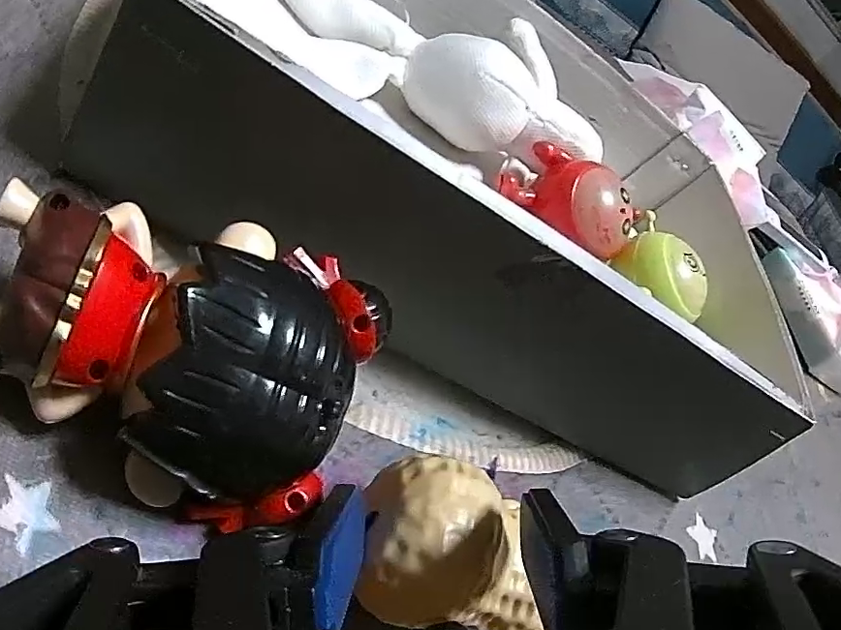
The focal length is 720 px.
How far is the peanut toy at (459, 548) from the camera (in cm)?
16.5
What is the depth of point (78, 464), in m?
0.150
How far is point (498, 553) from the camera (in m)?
0.152
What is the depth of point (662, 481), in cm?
28.9
